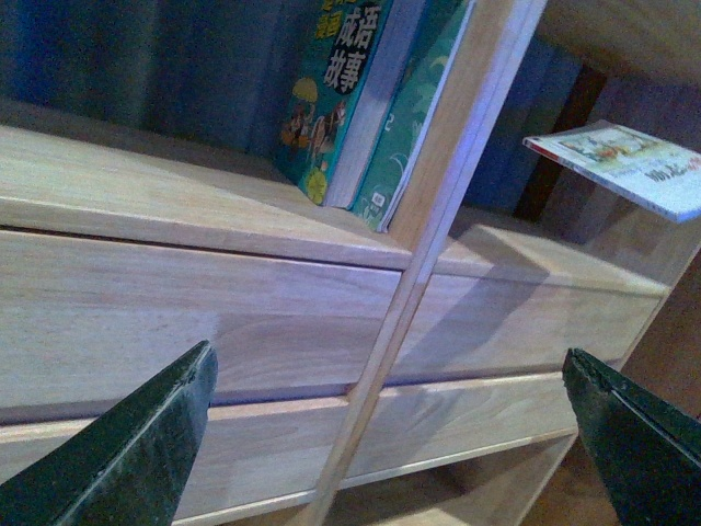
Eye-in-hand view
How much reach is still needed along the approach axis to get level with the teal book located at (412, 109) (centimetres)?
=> 34.9 centimetres
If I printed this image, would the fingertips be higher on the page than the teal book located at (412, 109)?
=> no
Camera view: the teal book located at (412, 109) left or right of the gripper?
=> right
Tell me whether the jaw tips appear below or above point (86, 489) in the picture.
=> above
